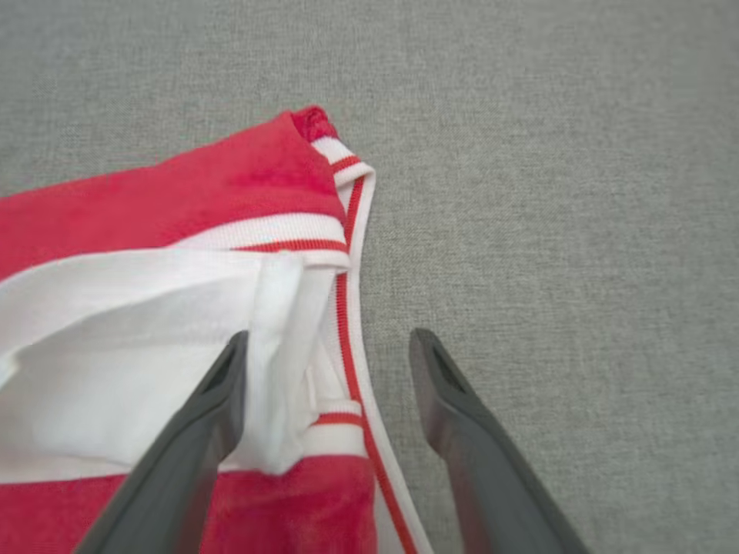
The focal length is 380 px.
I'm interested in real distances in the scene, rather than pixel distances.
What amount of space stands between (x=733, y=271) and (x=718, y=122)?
71 mm

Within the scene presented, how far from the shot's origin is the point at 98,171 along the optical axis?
13.6 cm

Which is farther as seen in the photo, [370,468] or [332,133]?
[332,133]

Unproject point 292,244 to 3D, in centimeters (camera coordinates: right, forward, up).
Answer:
(-2.4, 11.6, 1.0)

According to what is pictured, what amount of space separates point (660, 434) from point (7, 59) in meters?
0.296

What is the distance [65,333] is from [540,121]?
18.7 cm

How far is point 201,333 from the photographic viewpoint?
0.356 feet

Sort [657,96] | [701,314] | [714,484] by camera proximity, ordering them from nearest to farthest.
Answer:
1. [714,484]
2. [701,314]
3. [657,96]

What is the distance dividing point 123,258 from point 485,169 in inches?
5.10

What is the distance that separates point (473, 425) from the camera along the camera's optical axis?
0.246 feet

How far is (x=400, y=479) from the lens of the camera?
0.111 m

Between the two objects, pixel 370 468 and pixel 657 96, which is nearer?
pixel 370 468

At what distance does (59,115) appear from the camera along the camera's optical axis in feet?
0.477

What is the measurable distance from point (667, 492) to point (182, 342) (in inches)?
6.06

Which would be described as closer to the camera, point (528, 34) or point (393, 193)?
point (393, 193)

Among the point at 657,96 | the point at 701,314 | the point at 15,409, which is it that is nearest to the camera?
the point at 15,409

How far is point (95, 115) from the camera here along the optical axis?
146 millimetres

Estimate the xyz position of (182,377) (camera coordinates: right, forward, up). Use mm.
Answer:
(-56, 105, -30)

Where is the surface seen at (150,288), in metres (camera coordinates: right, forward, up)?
(-0.065, 0.105, -0.003)

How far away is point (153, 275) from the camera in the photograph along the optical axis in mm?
106

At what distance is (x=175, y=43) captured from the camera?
0.542ft

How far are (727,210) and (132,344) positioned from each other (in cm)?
21.9

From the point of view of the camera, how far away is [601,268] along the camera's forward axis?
141 mm
